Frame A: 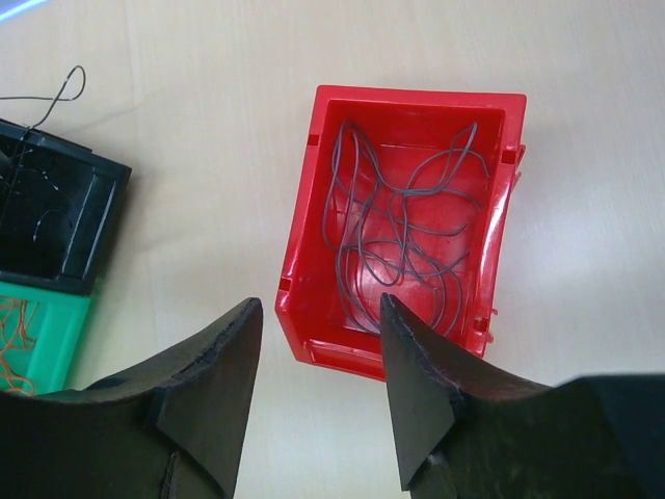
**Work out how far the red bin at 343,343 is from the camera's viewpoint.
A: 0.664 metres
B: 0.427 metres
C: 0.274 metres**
C

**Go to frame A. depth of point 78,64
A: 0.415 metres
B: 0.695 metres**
A

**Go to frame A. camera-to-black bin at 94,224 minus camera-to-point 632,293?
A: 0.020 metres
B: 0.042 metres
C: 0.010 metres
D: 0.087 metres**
D

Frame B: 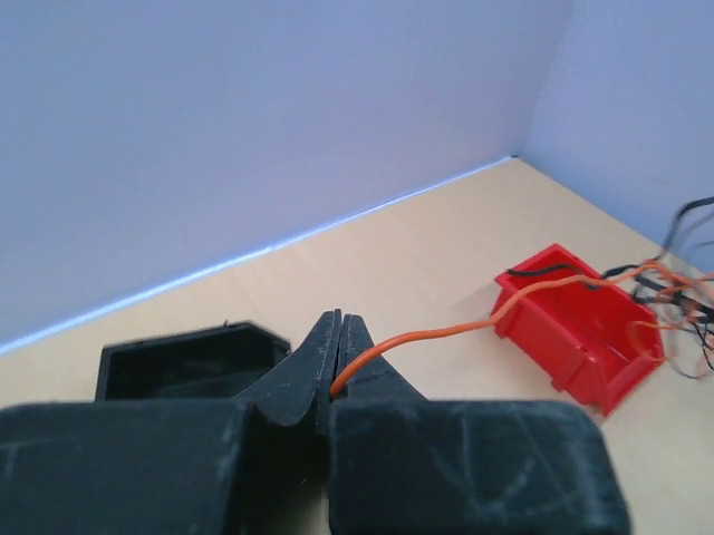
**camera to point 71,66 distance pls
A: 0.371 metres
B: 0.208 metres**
A

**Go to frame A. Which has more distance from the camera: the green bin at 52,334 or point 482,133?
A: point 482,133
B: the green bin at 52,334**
B

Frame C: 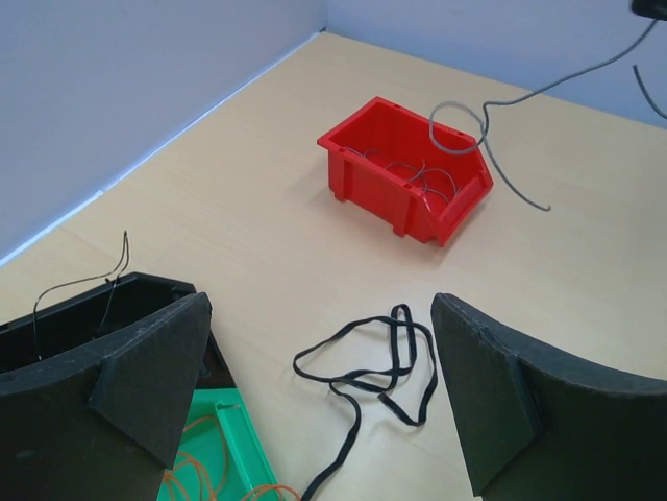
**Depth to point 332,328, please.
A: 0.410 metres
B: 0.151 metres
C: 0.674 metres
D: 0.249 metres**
A

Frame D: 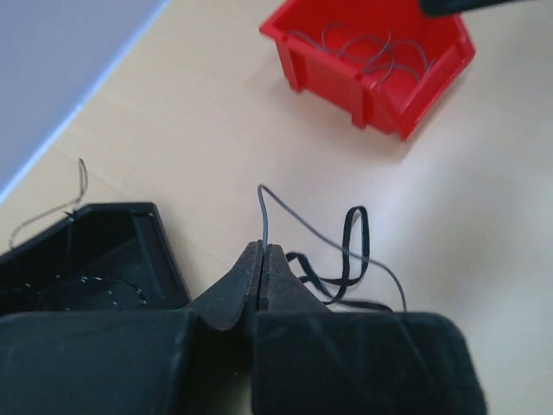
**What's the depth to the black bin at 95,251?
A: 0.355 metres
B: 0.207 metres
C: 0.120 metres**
A

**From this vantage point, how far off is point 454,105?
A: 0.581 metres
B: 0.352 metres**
B

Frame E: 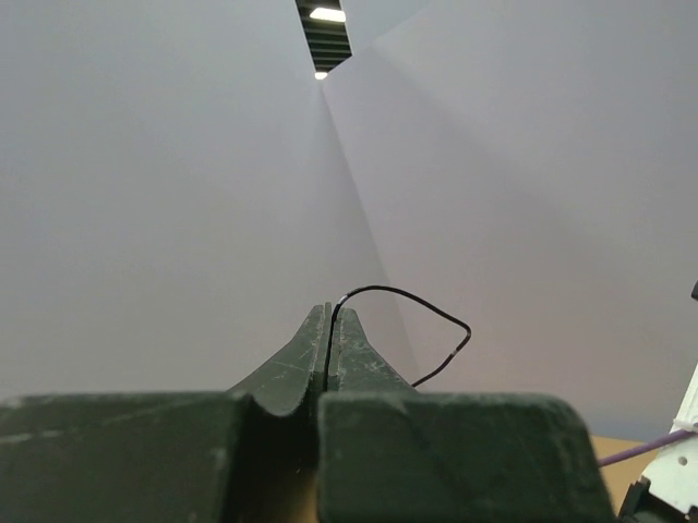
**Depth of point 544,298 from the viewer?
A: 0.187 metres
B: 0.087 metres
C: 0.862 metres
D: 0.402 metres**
C

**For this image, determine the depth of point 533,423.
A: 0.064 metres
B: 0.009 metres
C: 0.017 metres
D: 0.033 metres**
D

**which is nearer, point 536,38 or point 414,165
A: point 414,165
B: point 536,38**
B

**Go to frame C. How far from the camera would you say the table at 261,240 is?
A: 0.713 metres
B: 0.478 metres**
B

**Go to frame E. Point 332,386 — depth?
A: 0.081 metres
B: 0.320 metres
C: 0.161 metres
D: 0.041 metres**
A

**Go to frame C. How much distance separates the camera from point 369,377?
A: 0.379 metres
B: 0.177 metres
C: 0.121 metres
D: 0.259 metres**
A

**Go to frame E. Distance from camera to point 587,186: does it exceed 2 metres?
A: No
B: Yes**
A

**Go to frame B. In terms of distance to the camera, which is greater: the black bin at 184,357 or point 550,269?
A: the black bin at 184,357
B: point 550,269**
B

